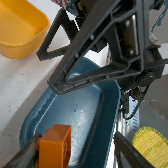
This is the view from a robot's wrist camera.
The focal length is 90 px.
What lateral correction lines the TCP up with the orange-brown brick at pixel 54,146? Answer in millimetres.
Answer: Left 17 mm
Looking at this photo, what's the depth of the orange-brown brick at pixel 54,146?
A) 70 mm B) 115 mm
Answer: A) 70 mm
